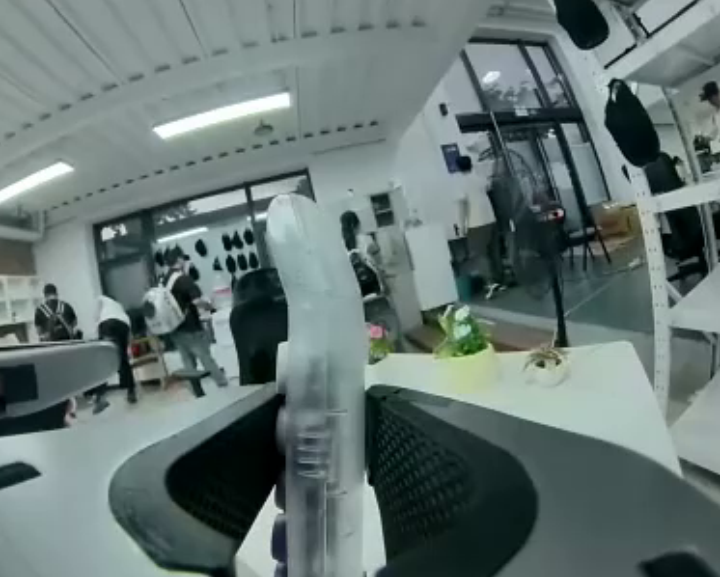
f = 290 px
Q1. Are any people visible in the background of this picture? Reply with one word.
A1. Yes

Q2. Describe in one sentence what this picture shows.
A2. A gripper with dark, textured fingers holds a long, translucent whitish object upright above a white surface, in a bright workshop-like room with people in the background.

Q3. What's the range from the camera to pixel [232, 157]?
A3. About 3.41 m.

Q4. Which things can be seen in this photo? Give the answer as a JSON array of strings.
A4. ["gripper fingers", "long translucent object", "white table", "potted plants", "standing fan", "people", "backpacks", "white shelves", "ceiling lights", "windows", "black chair"]

